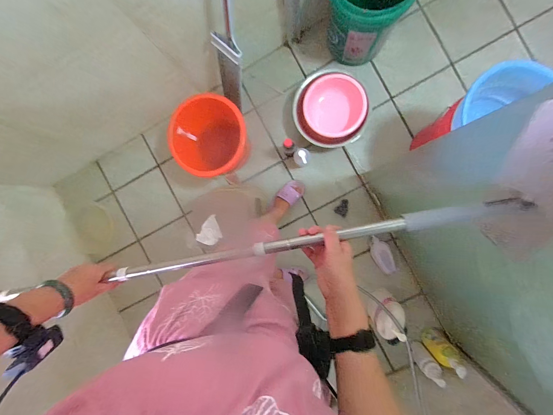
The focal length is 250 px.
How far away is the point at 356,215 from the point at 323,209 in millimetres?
165

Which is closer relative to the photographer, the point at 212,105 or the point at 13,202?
the point at 212,105

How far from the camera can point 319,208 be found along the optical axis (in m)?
1.273

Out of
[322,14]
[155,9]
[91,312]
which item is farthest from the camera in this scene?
[91,312]

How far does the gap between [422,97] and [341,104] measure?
14.21 inches

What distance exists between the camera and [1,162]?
107.6cm

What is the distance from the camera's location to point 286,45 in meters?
1.171

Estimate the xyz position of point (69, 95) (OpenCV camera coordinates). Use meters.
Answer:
(-0.836, -0.453, 1.004)

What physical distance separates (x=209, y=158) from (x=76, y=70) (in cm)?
56.6

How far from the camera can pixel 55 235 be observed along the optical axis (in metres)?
1.349

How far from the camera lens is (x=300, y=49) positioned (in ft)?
3.925

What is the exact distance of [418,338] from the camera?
3.750ft

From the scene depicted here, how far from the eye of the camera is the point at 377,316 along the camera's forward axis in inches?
41.96

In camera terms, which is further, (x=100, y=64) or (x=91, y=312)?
(x=91, y=312)

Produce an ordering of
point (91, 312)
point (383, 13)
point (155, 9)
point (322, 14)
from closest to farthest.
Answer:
point (155, 9), point (383, 13), point (322, 14), point (91, 312)

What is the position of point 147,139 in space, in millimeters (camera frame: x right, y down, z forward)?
(-686, -361, 1314)

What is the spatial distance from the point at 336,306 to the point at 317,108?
1004mm

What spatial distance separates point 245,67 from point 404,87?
0.755m

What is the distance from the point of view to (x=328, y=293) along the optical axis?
39.6cm

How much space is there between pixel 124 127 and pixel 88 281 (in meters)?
1.020

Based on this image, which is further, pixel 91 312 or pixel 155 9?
pixel 91 312

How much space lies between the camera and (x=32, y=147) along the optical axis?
112.6cm

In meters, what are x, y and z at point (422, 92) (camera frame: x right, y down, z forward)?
(0.671, -0.531, 1.138)
